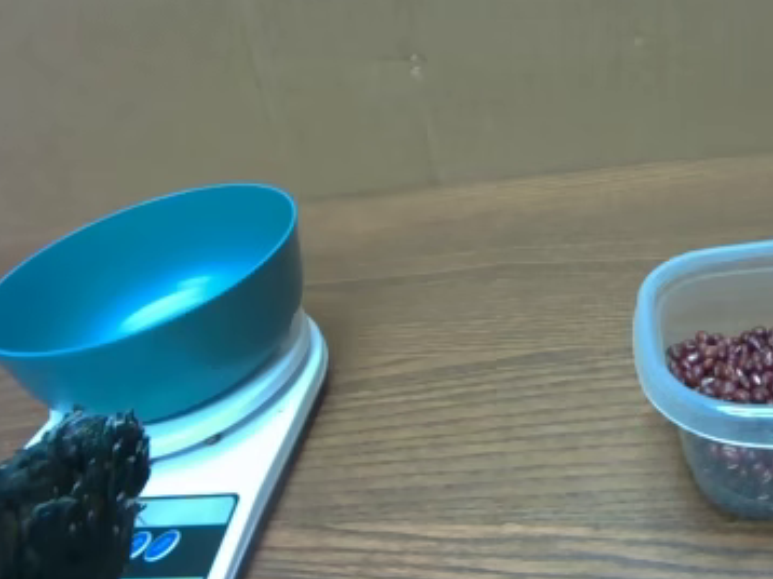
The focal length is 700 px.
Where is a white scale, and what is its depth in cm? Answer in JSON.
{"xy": [225, 446], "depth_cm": 34.7}
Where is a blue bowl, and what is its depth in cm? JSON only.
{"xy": [115, 310], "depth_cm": 43.0}
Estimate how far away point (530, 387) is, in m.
0.382
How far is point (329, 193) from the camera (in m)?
0.677
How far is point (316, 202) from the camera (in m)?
0.675
